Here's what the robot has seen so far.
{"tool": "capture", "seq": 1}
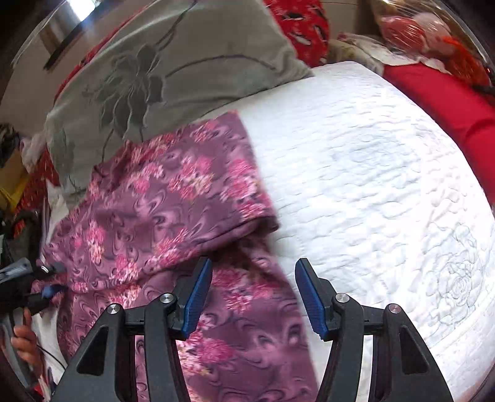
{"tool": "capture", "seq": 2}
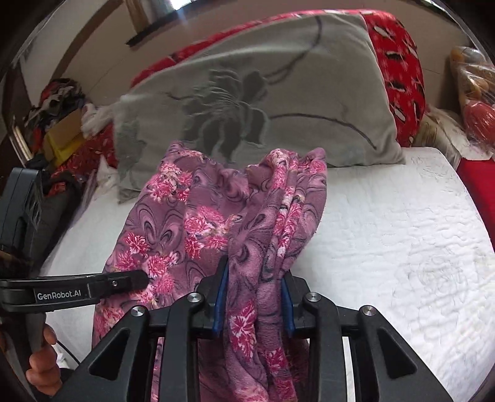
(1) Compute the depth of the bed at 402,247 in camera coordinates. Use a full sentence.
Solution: From where the picture was taken, the bed at 402,247 is about 16.4 cm away.
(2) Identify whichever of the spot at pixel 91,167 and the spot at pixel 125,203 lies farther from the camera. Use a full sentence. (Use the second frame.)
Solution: Ranking the spot at pixel 91,167 and the spot at pixel 125,203 by depth, the farther comes out as the spot at pixel 91,167.
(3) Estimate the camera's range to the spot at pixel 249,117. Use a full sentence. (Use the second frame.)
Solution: The distance between the lens and the spot at pixel 249,117 is 26.5 cm.
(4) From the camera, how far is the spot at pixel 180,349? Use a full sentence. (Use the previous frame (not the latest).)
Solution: The camera's distance to the spot at pixel 180,349 comes out to 11.5 cm.
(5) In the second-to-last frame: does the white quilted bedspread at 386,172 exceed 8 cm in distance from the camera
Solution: yep
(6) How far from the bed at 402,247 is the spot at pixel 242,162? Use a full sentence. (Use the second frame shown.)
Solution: As the crow flies, the spot at pixel 242,162 to the bed at 402,247 is 25.9 cm.
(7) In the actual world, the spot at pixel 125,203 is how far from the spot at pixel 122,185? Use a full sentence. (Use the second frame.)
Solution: The actual distance between the spot at pixel 125,203 and the spot at pixel 122,185 is close to 4.4 cm.
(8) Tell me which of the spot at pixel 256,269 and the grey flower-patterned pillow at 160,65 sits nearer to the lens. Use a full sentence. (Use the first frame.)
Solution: Looking at the spot at pixel 256,269 and the grey flower-patterned pillow at 160,65, what sits nearer the lens is the spot at pixel 256,269.
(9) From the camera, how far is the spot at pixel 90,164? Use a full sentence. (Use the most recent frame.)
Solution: From where the picture was taken, the spot at pixel 90,164 is about 58.1 cm away.
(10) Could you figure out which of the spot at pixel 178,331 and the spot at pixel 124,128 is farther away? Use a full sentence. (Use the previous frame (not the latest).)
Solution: Of the spot at pixel 178,331 and the spot at pixel 124,128, the one with the larger depth is the spot at pixel 124,128.
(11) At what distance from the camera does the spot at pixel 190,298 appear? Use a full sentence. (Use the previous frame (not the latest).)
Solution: The camera is separated from the spot at pixel 190,298 by 7.6 cm.
